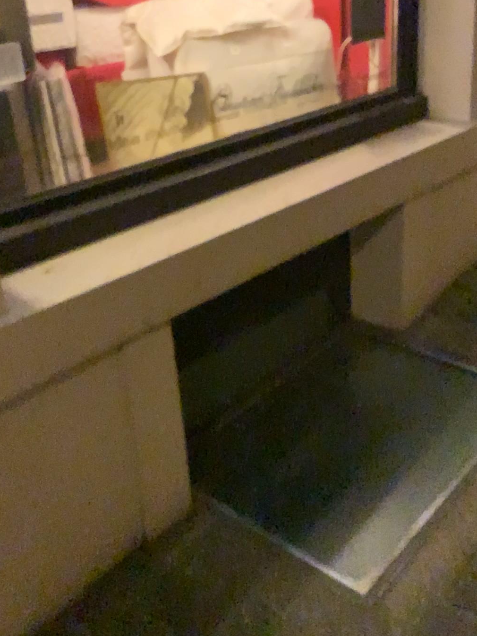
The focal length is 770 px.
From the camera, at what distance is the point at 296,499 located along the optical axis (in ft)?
6.38

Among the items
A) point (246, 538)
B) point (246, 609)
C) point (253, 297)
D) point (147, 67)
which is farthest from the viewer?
point (147, 67)

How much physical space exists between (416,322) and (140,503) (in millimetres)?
1243

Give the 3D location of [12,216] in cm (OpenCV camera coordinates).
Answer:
(-48, -21, 161)

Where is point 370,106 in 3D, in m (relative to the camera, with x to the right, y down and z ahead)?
(0.43, -0.69, 2.48)

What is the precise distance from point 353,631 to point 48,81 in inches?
56.4

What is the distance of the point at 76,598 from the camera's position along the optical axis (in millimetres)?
1705

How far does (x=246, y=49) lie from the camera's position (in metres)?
2.37

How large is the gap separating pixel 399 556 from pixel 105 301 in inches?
34.8

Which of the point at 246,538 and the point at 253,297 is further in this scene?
the point at 253,297

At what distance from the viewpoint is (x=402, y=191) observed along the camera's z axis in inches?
90.9

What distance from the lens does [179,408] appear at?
7.05 ft

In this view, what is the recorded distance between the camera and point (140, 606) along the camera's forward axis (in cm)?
169

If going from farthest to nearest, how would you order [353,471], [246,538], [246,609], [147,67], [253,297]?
1. [147,67]
2. [253,297]
3. [353,471]
4. [246,538]
5. [246,609]

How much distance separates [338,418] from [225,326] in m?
0.42

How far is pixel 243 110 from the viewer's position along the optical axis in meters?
2.37

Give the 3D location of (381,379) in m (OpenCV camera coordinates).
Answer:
(0.44, 0.19, 2.37)

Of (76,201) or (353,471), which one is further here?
(353,471)

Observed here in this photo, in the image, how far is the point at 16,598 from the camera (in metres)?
1.59

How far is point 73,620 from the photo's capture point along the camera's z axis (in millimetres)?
1666

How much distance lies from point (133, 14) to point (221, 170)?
31.7 inches

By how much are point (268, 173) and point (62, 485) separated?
1.00 metres

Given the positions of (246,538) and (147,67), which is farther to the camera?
(147,67)
